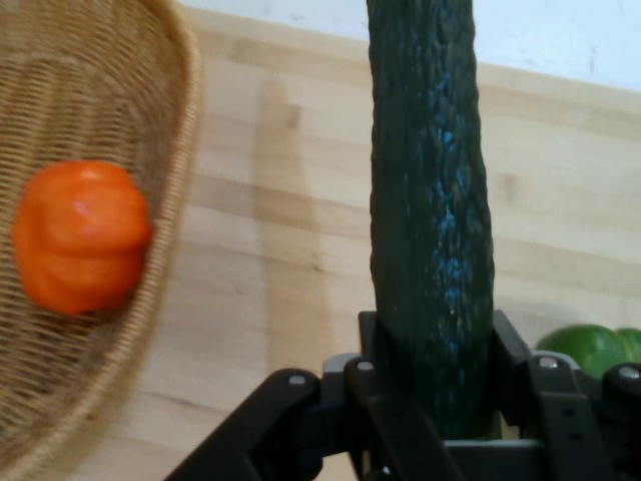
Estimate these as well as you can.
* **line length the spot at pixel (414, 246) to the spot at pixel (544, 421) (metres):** 0.06
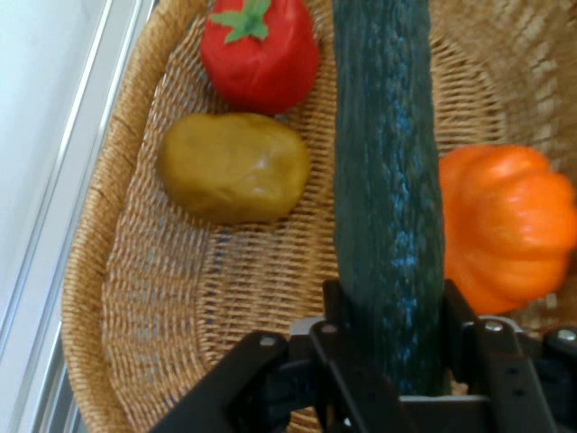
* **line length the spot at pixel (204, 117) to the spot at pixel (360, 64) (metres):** 0.17
